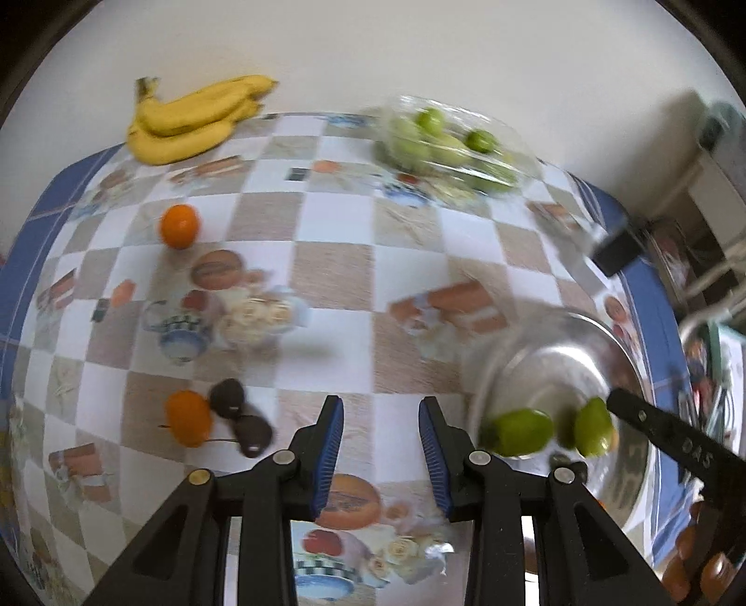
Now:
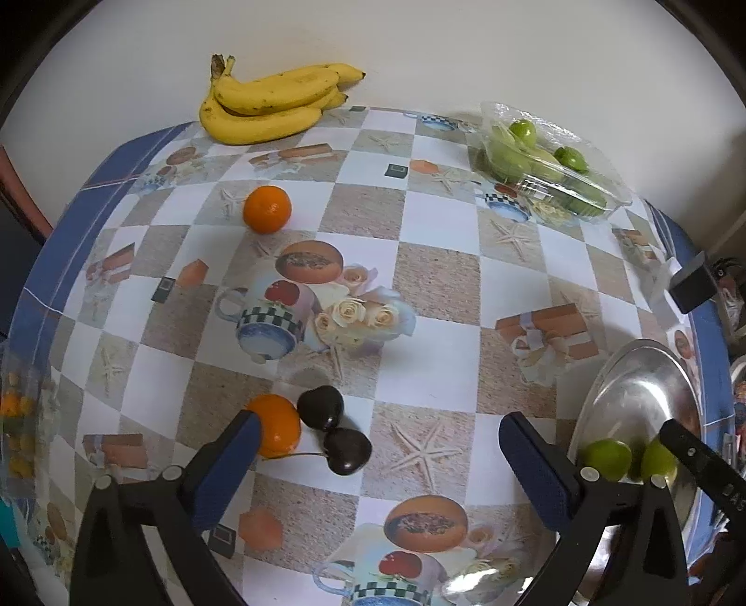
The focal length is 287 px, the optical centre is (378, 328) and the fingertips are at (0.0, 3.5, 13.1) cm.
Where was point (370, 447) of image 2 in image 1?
[272, 430]
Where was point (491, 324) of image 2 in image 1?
[384, 308]
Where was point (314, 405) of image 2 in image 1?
[220, 397]
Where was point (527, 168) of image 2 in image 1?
[428, 155]
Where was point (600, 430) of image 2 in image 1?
[517, 401]
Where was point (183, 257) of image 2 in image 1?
[115, 277]
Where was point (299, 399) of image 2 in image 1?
[210, 393]
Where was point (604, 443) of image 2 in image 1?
[518, 413]
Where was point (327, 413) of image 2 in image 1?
[230, 402]
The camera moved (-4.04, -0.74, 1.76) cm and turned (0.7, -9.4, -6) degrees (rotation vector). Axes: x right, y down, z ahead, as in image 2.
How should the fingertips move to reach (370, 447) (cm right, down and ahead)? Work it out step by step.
Same point in image 1: (272, 430)
Lens distortion: too large to triangulate
Depth by eye ≈ 15.3 cm
Right of the camera ≈ -0.4 cm
Down from the camera ≈ 6.8 cm
Offset = (right, down, depth) - fingertips = (-0.4, 6.8, 15.3) - (0.0, 3.5, 13.1) = (-0.4, 3.3, 2.2) cm
Would closing now pinch that exact spot? no
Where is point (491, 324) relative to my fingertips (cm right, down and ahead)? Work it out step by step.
Same point in image 1: (384, 308)
Lens distortion: too large to triangulate
Depth by eye ≈ 19.7 cm
Right of the camera ≈ 8.2 cm
Down from the camera ≈ -0.3 cm
Offset = (right, down, depth) - fingertips = (8.2, -0.3, 19.7) - (0.0, 3.5, 13.1) = (8.2, -3.8, 6.6) cm
Would closing now pinch that exact spot? no
